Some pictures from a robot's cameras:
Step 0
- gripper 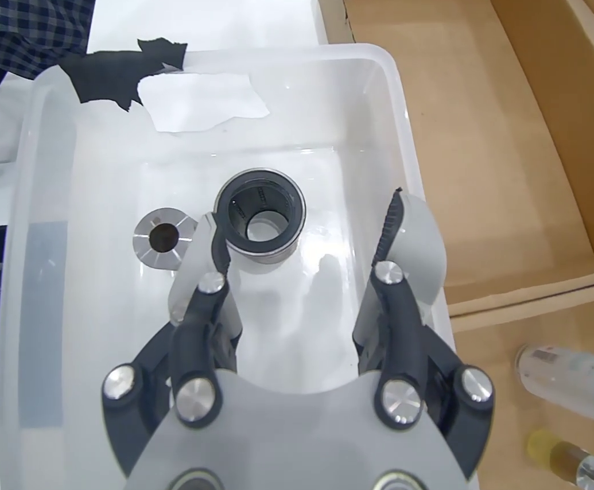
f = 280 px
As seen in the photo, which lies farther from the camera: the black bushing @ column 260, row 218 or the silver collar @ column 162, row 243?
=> The black bushing
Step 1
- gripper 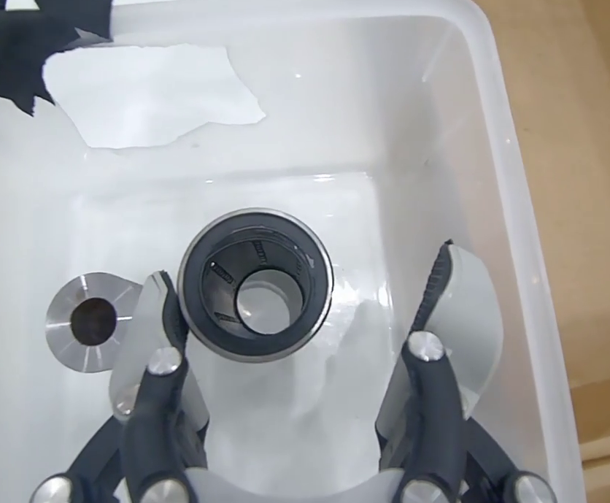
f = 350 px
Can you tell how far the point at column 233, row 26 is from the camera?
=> 4.3 inches
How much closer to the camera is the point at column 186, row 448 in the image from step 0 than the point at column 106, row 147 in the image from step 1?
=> 4.2 inches
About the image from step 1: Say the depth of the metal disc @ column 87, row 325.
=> 5.3 inches
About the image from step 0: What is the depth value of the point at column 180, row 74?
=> 5.6 inches
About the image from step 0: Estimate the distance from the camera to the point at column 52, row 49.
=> 14.8 inches
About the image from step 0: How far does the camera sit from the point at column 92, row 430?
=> 8.1 inches
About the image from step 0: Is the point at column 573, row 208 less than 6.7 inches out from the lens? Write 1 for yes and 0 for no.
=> 0
